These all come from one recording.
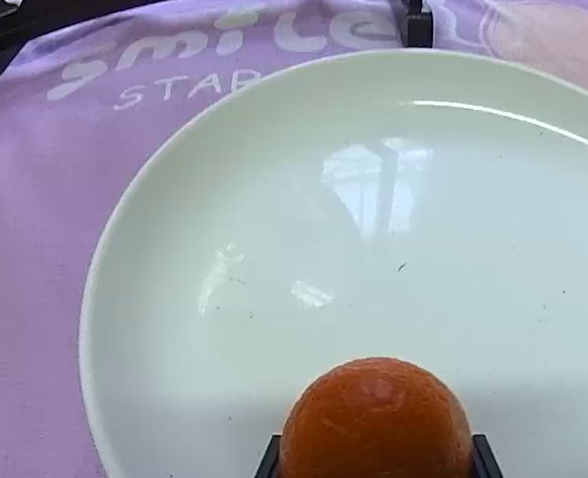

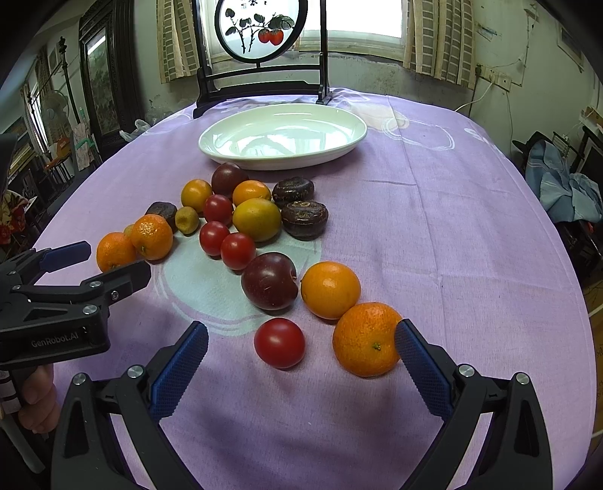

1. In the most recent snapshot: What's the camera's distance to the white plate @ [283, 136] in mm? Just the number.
340
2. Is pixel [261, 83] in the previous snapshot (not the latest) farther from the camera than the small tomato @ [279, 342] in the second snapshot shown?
Yep.
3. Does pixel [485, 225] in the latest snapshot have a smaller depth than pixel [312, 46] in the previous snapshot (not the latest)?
Yep.
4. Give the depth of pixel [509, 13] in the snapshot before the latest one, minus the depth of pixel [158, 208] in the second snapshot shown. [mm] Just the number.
94
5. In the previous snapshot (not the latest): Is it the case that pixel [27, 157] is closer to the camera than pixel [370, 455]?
Nope.
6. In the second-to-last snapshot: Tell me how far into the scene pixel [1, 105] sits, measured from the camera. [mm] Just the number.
312
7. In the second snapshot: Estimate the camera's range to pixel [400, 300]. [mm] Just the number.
161
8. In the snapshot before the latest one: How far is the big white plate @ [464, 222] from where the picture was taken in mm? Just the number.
187
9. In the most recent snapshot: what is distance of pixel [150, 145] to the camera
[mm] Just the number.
387
